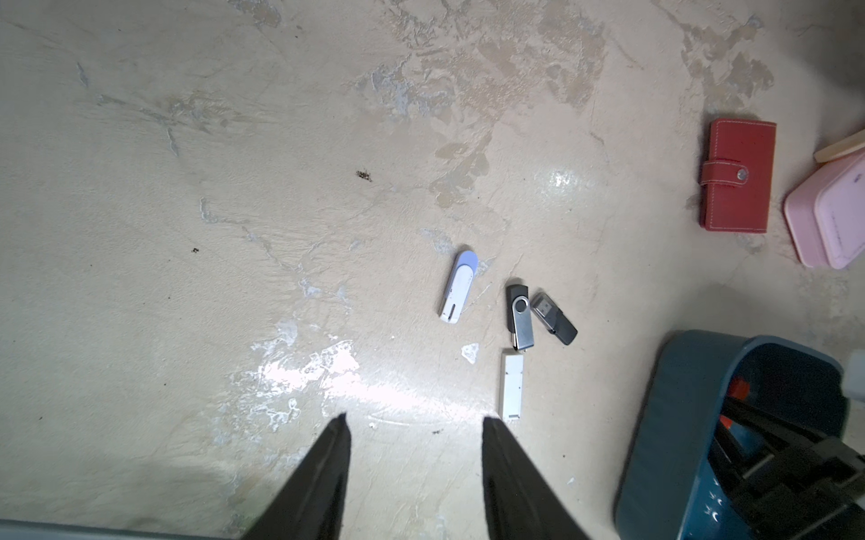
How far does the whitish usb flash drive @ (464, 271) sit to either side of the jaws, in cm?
3.4 to the right
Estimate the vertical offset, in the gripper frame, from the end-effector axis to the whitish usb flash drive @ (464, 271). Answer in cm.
3.2 down
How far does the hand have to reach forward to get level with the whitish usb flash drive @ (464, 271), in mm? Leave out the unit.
162
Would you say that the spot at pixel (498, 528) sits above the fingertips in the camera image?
no
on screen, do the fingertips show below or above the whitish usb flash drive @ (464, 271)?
below
